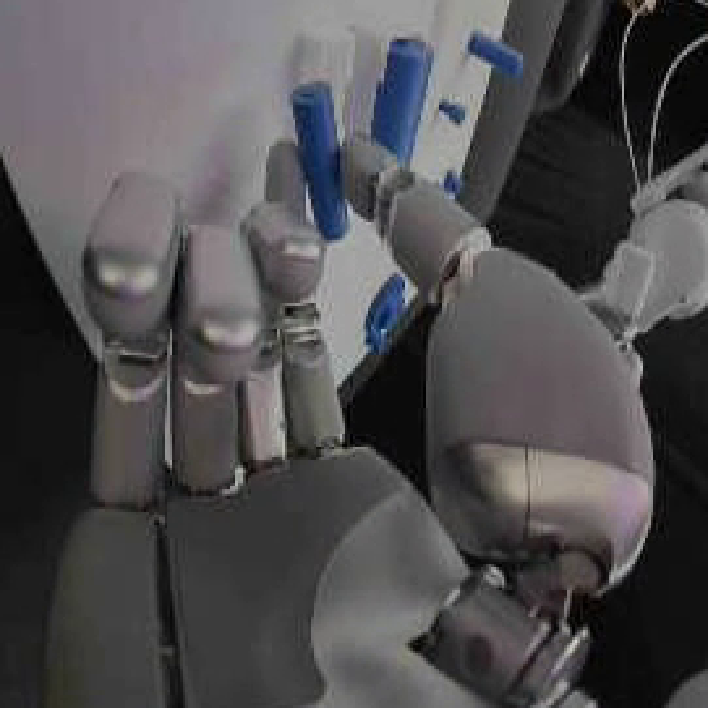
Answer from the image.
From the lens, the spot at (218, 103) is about 0.11 m away.
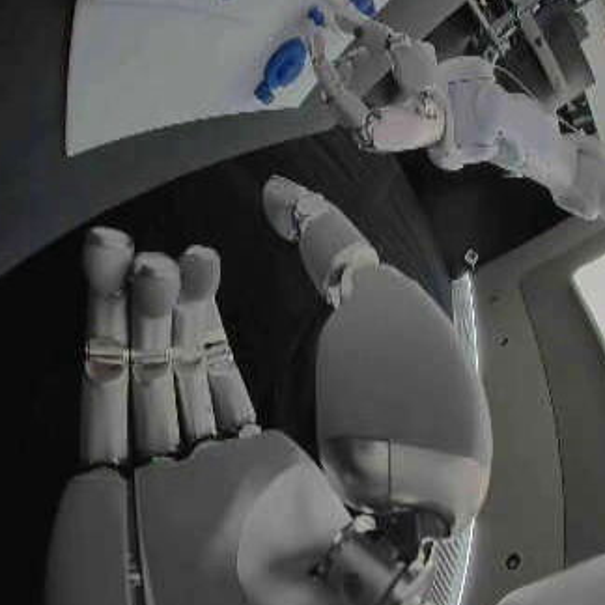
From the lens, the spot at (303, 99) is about 0.43 m away.
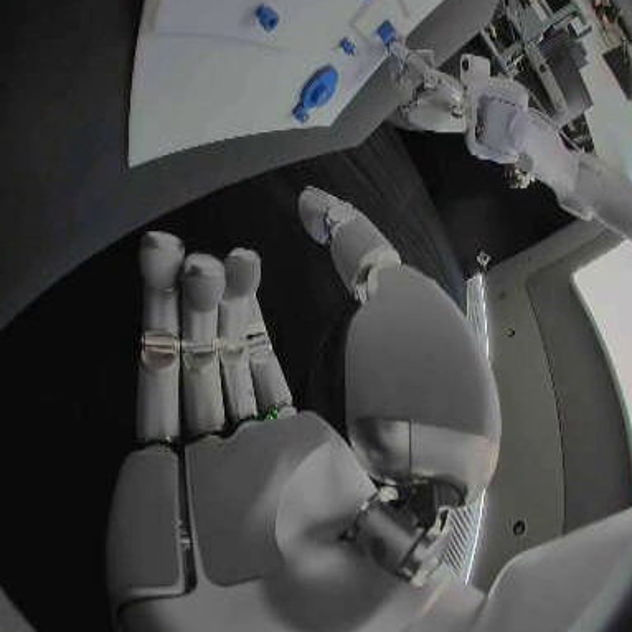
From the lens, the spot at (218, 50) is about 0.11 m away.
